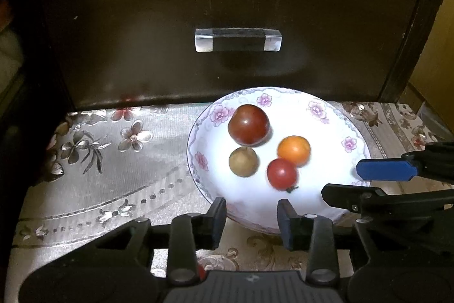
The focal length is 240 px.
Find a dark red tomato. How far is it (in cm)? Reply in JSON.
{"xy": [249, 125], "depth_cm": 23.0}
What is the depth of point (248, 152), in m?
0.22
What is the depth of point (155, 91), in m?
0.27
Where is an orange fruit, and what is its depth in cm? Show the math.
Position in the image: (294, 150)
Opposite edges: (280, 142), (310, 157)
Size in pixels = √((310 − 280)² + (157 − 142)²) = 34 px
True size ≈ 3.3 cm
Depth = focal length × true size / size in pixels = 240 × 3.3 / 34 = 23.3 cm
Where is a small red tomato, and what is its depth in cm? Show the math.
Position in the image: (281, 174)
Opposite edges: (277, 158), (286, 190)
Size in pixels = √((286 − 277)² + (190 − 158)²) = 33 px
True size ≈ 3.0 cm
Depth = focal length × true size / size in pixels = 240 × 3.0 / 33 = 21.8 cm
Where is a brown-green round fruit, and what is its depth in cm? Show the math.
Position in the image: (244, 161)
Opposite edges: (230, 170), (257, 154)
Size in pixels = √((257 − 230)² + (170 − 154)²) = 31 px
True size ≈ 2.8 cm
Depth = focal length × true size / size in pixels = 240 × 2.8 / 31 = 21.7 cm
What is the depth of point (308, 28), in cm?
24.0
